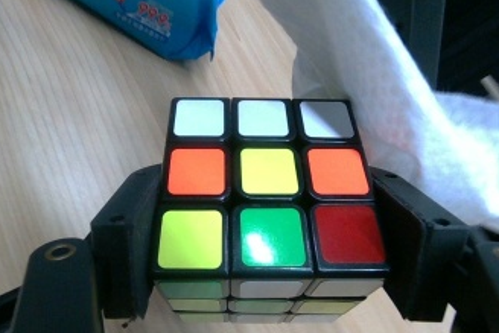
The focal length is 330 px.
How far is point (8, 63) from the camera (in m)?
0.17
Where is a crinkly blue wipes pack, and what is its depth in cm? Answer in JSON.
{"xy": [168, 19], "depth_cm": 22.5}
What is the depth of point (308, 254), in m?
0.07
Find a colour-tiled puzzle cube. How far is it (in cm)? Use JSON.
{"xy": [270, 257], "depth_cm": 6.7}
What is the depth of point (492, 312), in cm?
4.8
